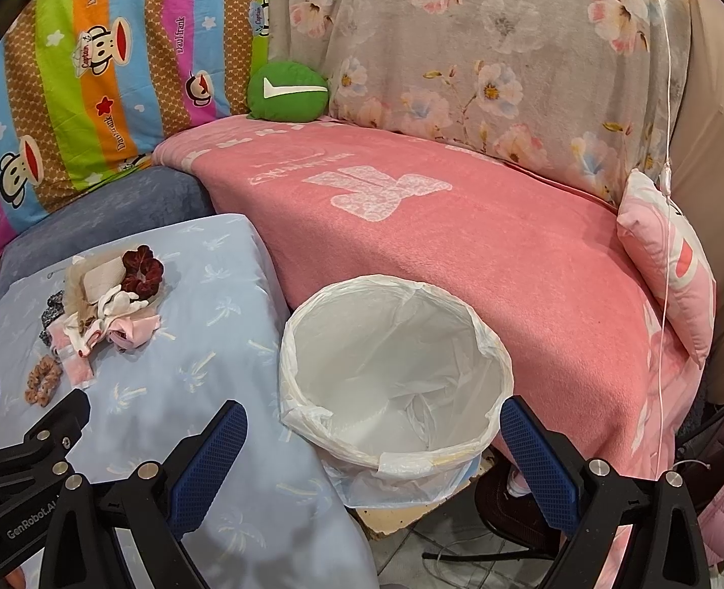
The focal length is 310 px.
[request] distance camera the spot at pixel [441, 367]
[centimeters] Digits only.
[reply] 43.3
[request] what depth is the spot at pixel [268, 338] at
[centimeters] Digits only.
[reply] 33.8
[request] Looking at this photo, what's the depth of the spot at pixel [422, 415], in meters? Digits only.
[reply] 0.486
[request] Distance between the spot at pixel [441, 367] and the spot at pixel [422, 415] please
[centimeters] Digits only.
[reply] 11.0
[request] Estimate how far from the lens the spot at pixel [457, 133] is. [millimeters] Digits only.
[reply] 915
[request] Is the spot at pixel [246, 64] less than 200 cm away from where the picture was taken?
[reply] Yes
